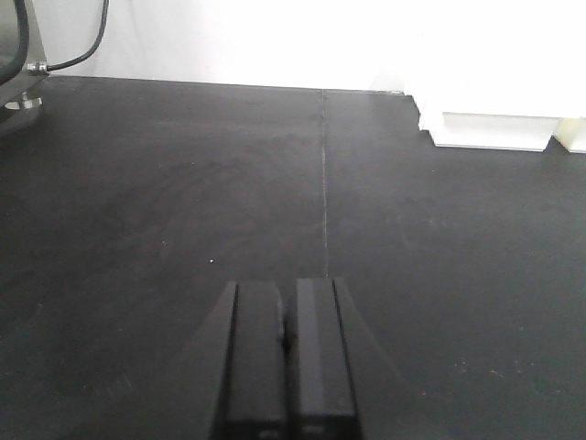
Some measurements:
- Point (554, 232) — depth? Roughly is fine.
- 41 centimeters
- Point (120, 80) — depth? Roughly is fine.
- 73 centimeters
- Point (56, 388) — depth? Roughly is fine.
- 26 centimeters
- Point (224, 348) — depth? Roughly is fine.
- 8 centimeters
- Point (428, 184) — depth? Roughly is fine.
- 48 centimeters
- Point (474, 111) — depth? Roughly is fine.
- 50 centimeters
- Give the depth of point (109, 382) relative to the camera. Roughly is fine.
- 27 centimeters
